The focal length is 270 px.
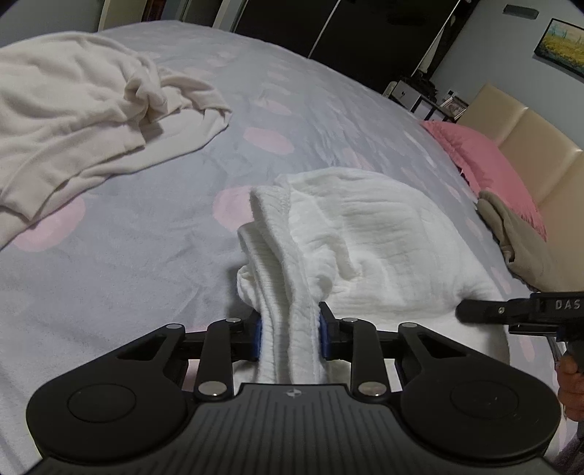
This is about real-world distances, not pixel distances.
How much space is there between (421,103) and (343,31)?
3.032 feet

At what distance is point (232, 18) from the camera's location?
5.062ft

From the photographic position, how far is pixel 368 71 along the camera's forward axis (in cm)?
188.9

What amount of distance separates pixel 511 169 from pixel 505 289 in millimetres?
828

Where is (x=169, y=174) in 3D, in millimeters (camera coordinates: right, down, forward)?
(-112, -65, 224)

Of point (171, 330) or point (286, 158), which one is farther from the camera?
point (286, 158)

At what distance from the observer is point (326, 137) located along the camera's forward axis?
0.466m

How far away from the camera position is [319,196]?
0.195 m

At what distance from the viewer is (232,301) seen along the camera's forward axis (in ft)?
0.574

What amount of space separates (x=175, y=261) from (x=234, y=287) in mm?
45

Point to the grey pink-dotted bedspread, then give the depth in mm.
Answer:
(145,234), 176 mm

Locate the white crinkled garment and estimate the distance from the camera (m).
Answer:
[383, 249], 0.189 m

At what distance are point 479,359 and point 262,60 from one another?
37.98 inches

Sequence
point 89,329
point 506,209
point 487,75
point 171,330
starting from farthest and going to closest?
point 487,75 > point 506,209 > point 89,329 > point 171,330

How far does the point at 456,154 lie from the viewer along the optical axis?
961 millimetres

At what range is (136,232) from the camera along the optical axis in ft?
0.567

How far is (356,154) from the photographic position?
467 mm

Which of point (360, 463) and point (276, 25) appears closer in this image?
point (360, 463)

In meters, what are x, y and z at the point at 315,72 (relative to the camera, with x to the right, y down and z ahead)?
(0.085, -0.703, 0.950)
